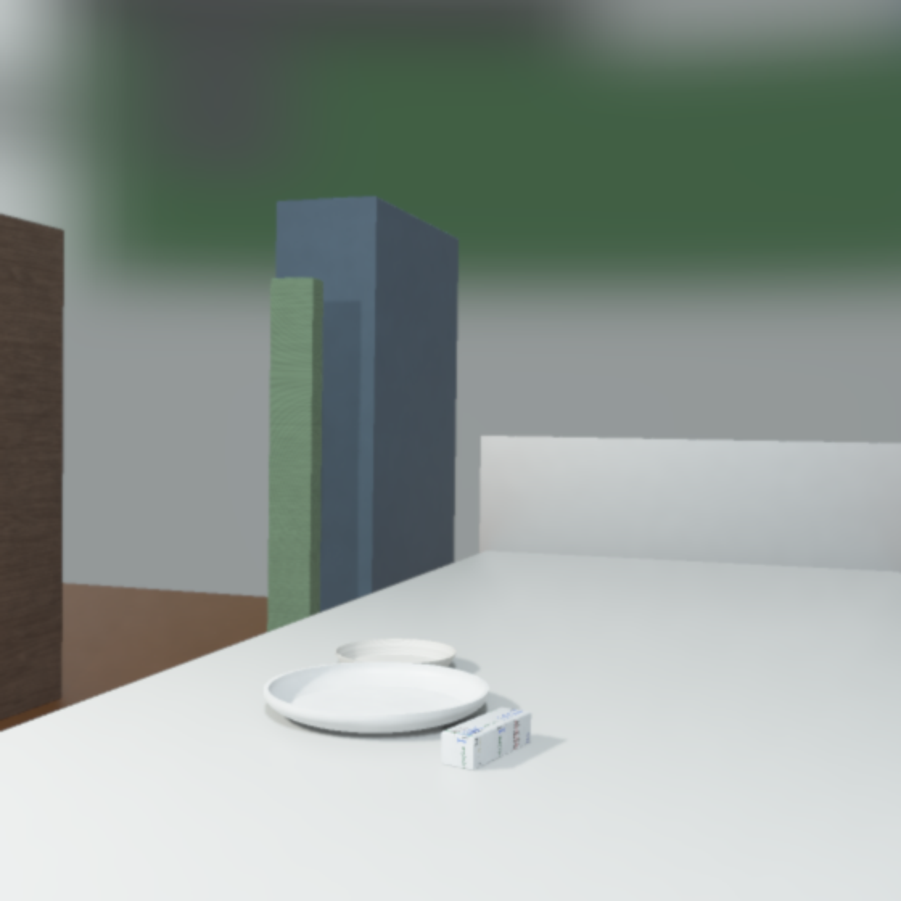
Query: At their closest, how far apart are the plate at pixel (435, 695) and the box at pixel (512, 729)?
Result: About 1 inch
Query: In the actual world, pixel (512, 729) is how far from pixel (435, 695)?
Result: About 6 inches
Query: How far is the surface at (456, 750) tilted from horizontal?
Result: About 90 deg
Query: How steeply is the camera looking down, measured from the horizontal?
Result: About 1 deg
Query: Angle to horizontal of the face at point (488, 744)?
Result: About 90 deg
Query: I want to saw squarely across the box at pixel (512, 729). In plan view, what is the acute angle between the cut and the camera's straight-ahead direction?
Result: About 58 deg
